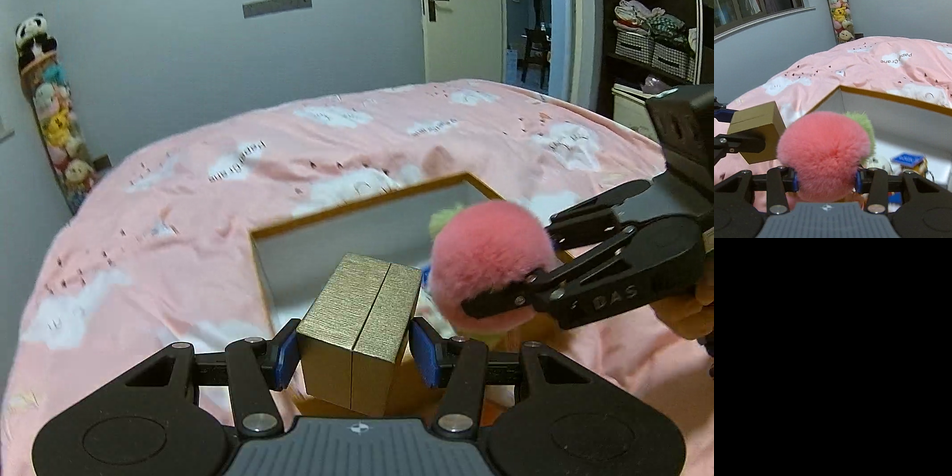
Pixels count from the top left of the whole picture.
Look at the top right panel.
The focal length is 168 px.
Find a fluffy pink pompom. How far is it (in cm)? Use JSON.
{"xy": [826, 152], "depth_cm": 10.3}
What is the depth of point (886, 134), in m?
0.375
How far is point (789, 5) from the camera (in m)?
1.725
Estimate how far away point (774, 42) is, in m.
1.453
